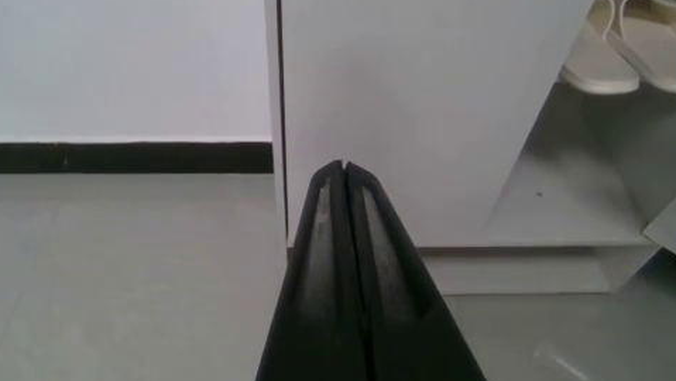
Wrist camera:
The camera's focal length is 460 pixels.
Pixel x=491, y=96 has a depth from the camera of 14in.
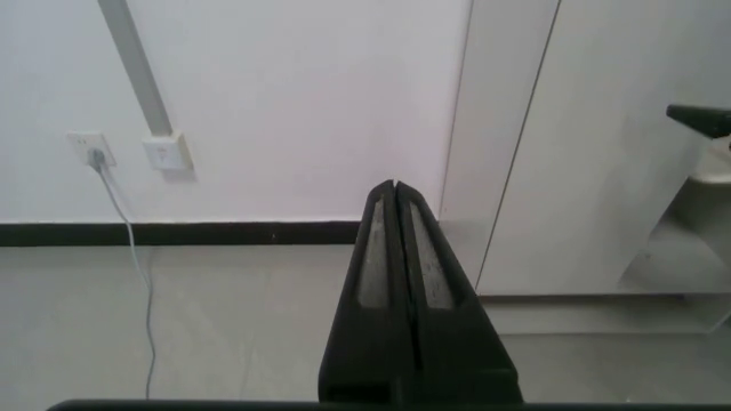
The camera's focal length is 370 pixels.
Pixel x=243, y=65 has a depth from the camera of 21in.
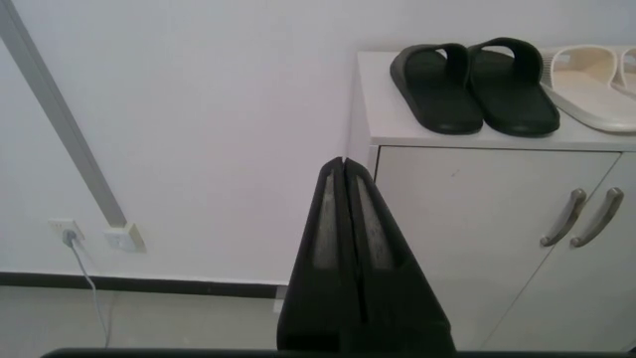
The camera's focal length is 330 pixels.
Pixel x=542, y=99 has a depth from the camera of 11in.
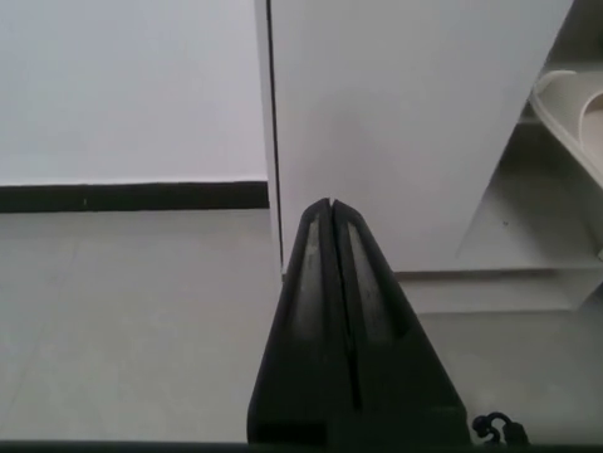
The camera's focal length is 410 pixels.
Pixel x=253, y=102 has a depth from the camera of 22in.
